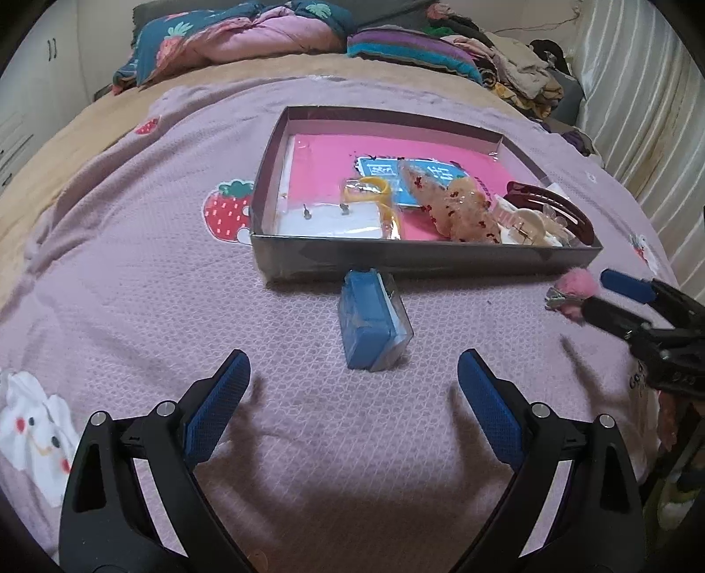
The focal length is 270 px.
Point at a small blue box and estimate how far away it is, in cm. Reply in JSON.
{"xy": [374, 319], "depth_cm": 12.1}
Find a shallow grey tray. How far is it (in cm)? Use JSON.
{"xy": [418, 257], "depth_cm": 15.3}
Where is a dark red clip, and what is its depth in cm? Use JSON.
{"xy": [560, 206], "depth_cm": 19.7}
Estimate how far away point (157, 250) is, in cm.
16.3
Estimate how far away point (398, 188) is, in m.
0.231
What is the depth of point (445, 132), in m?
0.306
